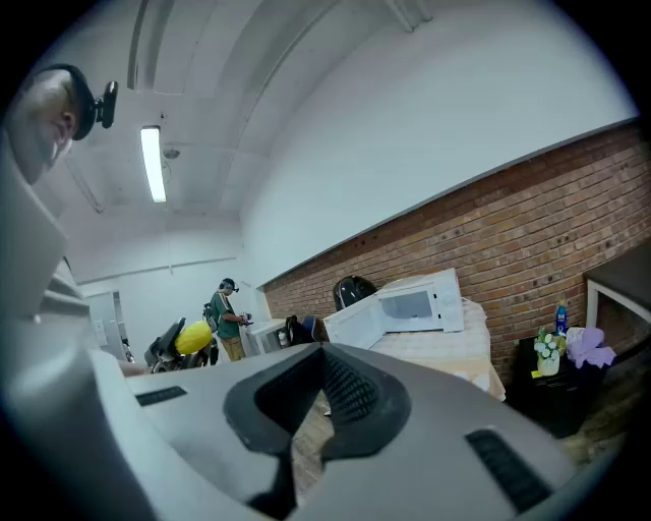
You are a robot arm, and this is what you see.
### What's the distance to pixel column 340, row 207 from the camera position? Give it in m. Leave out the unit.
1.118

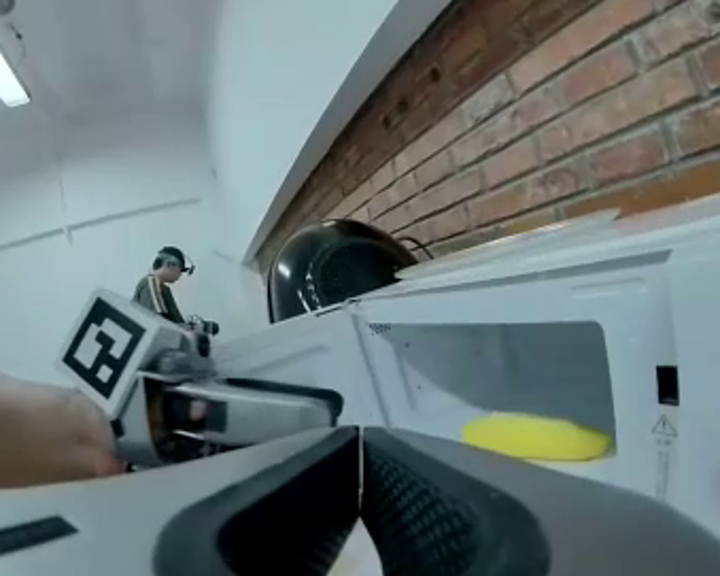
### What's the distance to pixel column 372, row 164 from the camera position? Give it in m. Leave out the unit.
0.798

